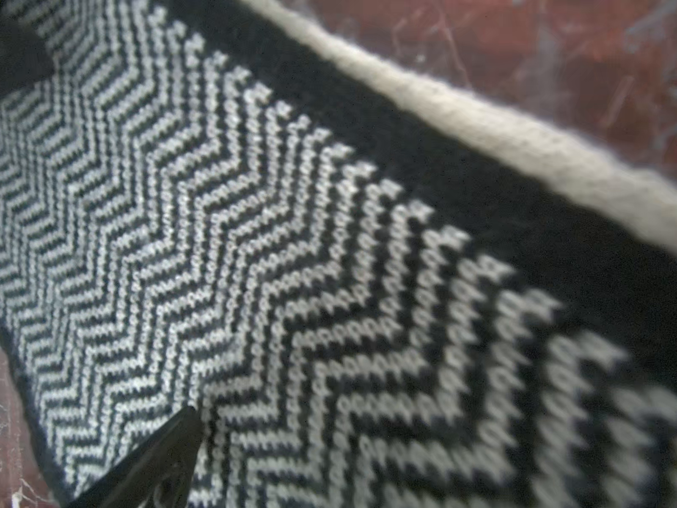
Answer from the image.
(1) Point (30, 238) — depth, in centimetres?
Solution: It's about 15.6 centimeters away.
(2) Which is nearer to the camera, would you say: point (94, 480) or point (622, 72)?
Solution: Closer: point (622, 72)
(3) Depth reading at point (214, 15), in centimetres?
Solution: 10.5 centimeters.
